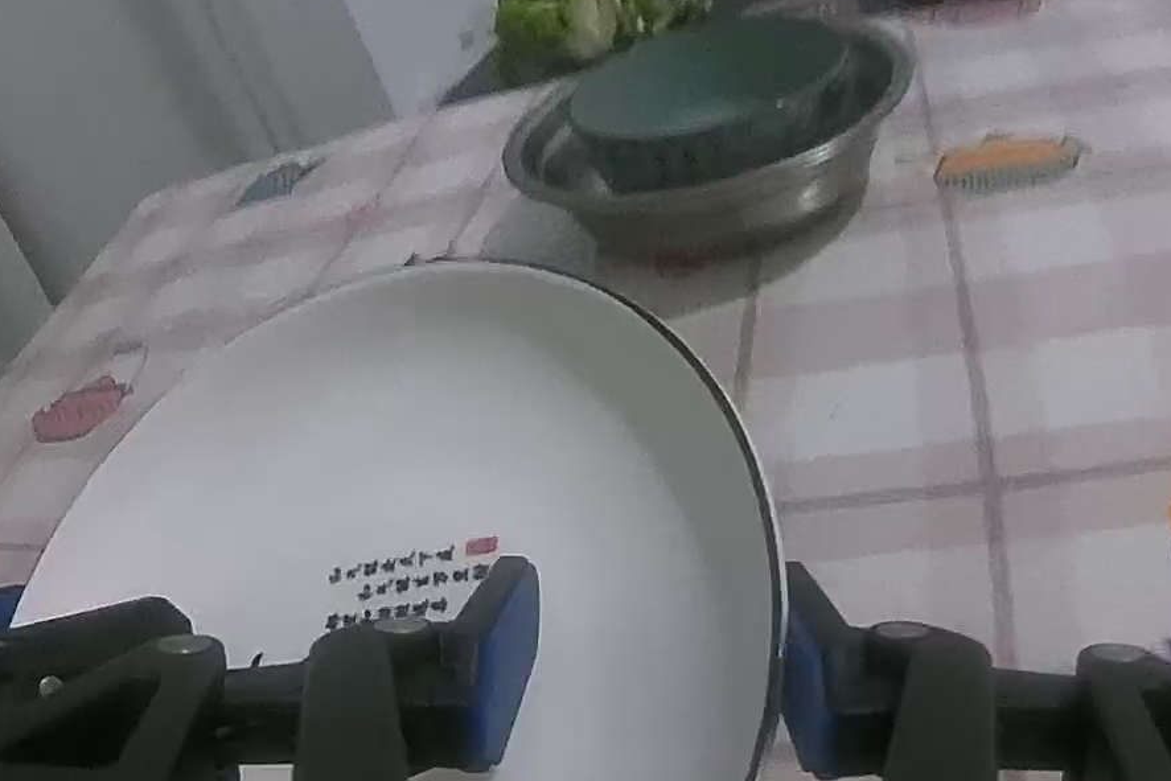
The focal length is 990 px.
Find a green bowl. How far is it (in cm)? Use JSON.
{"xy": [652, 90], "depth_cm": 39.8}
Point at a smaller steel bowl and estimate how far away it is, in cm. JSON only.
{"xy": [732, 214], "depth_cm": 34.2}
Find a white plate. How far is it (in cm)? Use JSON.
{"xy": [453, 411], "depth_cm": 18.9}
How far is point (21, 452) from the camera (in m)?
0.43
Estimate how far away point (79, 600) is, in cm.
17.6
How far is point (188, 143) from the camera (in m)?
1.63
